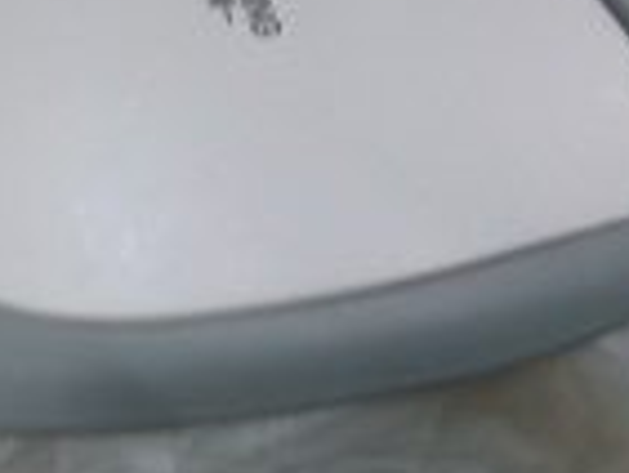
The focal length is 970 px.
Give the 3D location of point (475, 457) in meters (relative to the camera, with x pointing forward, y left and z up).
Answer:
(0.164, -0.027, -0.037)

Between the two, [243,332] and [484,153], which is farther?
[484,153]

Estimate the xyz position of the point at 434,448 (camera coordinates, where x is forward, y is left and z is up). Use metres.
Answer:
(0.160, -0.019, -0.035)

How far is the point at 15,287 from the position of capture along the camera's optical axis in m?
0.15

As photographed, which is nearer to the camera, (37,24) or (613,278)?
(613,278)

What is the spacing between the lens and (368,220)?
0.16m

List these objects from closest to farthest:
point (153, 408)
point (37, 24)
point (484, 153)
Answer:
point (153, 408) → point (484, 153) → point (37, 24)

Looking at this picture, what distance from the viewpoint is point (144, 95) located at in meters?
0.18

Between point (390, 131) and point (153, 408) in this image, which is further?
point (390, 131)

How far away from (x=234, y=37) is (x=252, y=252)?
0.06m

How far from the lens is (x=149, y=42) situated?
0.636 feet

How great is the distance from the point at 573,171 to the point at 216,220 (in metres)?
0.06

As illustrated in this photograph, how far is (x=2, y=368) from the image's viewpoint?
14.1 centimetres

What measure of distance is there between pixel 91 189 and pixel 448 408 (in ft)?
0.23

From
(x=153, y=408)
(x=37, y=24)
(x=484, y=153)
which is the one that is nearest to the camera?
(x=153, y=408)

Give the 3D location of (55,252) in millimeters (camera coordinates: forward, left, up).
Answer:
(152, 41, -2)

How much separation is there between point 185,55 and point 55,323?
6.9cm

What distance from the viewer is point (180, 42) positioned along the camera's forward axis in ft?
0.64

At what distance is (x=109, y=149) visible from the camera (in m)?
0.17

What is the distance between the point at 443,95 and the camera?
186 mm

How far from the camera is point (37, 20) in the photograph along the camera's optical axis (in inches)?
7.89

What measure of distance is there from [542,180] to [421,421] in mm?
47

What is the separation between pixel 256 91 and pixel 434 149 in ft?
0.12
